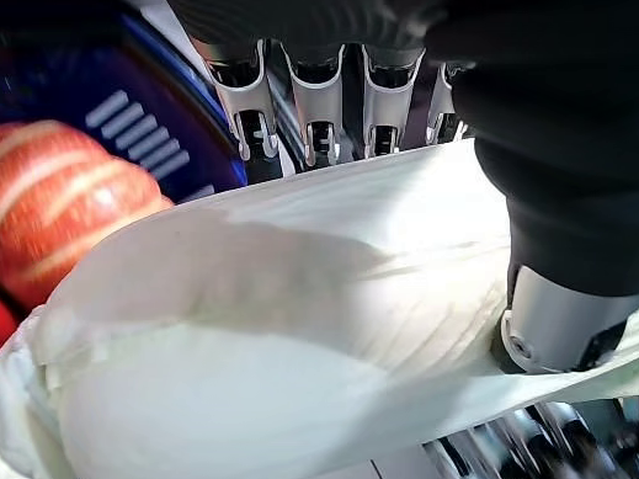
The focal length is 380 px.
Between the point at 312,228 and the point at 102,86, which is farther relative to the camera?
the point at 102,86

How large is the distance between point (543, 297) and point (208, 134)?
1.238 feet

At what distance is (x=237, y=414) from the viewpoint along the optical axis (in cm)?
9.3

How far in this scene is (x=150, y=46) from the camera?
35.5cm

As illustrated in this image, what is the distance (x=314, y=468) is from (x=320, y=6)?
0.10 m

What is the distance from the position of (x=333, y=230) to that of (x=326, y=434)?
5.1 cm

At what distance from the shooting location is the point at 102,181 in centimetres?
32.4

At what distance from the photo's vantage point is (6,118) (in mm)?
345

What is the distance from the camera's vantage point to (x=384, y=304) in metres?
0.10

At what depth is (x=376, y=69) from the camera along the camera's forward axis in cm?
12.7

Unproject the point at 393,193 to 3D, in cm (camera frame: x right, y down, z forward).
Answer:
(2.0, -1.2, 10.5)

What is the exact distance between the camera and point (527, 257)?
70 millimetres

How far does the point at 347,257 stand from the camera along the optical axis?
0.10m

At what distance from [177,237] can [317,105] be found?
72 millimetres

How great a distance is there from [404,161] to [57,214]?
288 mm

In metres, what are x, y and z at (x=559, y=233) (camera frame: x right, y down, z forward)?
(0.039, -0.001, 0.059)

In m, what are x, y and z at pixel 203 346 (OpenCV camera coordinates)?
(-0.028, 0.026, 0.097)

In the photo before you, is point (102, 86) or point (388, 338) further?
point (102, 86)

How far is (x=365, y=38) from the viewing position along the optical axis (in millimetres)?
73

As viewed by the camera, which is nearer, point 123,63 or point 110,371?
point 110,371
